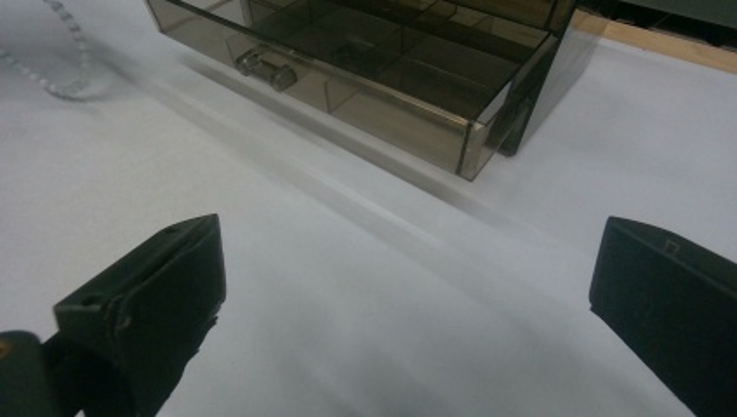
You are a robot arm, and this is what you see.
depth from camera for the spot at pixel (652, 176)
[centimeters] I'd estimate 21.1 cm.
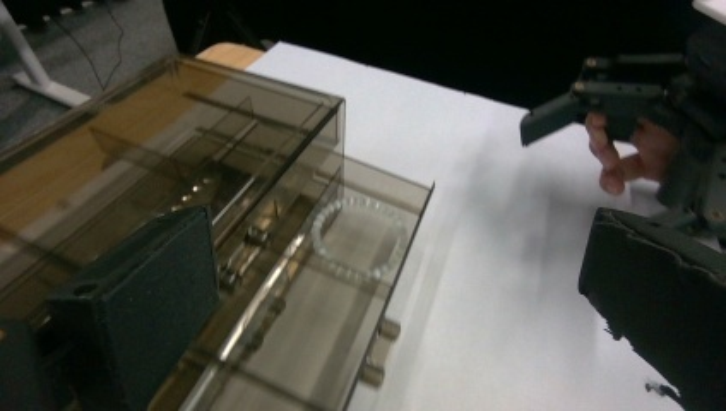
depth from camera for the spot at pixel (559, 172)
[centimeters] I'd estimate 36.0 cm.
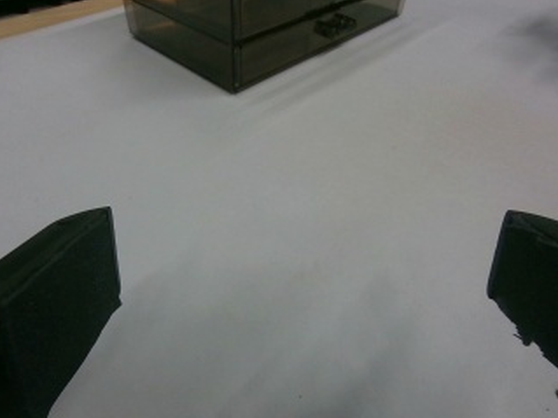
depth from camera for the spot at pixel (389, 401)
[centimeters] I'd estimate 13.8 cm.
